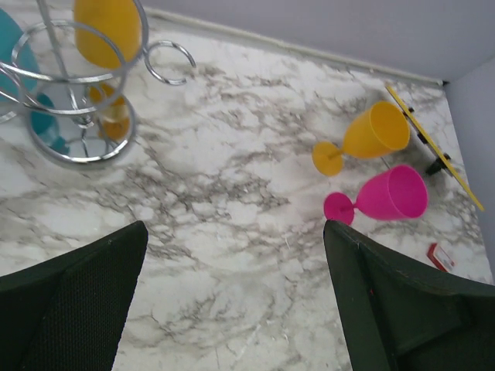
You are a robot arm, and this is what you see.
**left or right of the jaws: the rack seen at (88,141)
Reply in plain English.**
Easy: left.

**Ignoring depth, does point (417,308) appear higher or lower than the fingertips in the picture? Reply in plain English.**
Point (417,308) is lower in the picture.

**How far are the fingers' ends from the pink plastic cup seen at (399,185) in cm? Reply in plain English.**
About 43.9 cm straight-line.

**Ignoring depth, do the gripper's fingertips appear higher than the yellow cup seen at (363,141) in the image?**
No.

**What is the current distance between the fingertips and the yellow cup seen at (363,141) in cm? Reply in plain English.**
About 39.8 cm.

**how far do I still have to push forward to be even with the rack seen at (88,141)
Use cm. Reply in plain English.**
That'd be 25.5 cm.

